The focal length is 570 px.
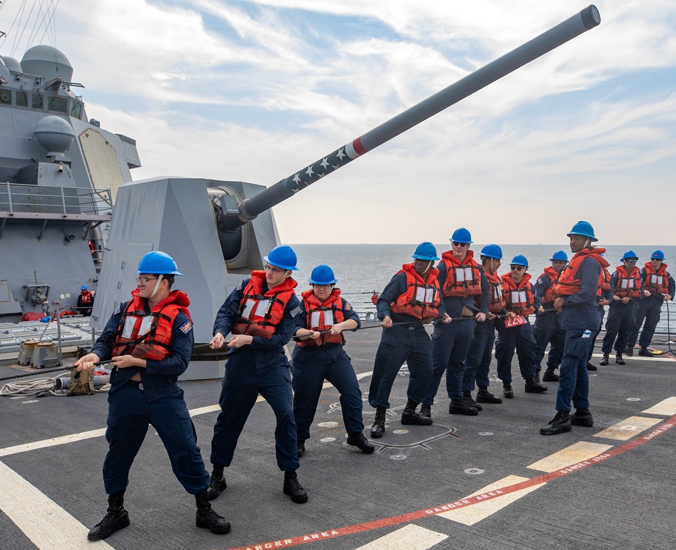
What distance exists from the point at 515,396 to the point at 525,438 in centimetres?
207

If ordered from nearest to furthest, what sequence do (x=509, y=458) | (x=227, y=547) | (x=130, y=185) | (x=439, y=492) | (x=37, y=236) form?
1. (x=227, y=547)
2. (x=439, y=492)
3. (x=509, y=458)
4. (x=130, y=185)
5. (x=37, y=236)

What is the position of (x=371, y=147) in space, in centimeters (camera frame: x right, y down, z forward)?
(37, -144, 646)

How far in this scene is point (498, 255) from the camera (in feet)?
23.7

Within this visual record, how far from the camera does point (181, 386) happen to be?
7.88 metres

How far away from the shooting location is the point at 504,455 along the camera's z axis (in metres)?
4.77

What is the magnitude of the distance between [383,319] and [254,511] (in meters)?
2.24

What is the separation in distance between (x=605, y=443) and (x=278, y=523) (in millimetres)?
3100

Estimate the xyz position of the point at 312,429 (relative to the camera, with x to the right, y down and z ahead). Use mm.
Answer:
(-252, 1558, 5758)

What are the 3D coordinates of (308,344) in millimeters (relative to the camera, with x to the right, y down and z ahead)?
(-252, 590, 4848)

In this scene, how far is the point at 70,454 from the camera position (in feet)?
16.4

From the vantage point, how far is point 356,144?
6.57 metres

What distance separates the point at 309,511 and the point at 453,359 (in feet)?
10.0

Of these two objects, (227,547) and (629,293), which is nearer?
(227,547)

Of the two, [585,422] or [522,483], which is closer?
[522,483]

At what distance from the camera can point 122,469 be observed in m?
3.52

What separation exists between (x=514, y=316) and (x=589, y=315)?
1.87 meters

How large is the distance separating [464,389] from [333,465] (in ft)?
8.09

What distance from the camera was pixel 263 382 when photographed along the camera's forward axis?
13.1 ft

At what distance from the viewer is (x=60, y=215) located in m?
13.9

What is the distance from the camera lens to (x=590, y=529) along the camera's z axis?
3.34m

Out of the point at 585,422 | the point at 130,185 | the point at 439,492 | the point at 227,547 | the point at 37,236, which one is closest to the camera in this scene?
the point at 227,547
